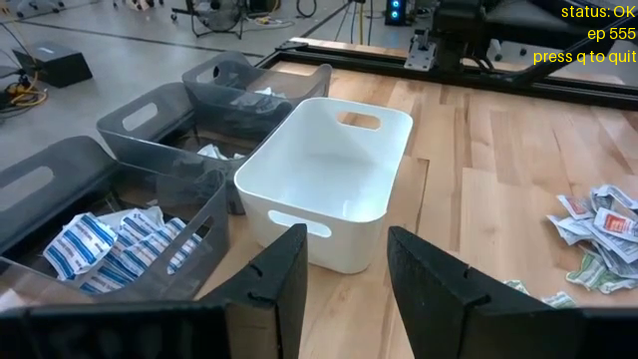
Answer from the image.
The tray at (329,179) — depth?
It's about 41.0 cm away.
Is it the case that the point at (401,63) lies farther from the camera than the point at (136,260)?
yes
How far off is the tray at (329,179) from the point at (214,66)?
Around 29.2 cm.
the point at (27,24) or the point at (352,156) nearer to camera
the point at (352,156)
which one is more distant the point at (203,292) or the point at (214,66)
It's the point at (214,66).
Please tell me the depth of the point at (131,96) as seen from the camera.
252.1 cm or so.
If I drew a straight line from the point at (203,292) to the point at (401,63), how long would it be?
~61.7 cm
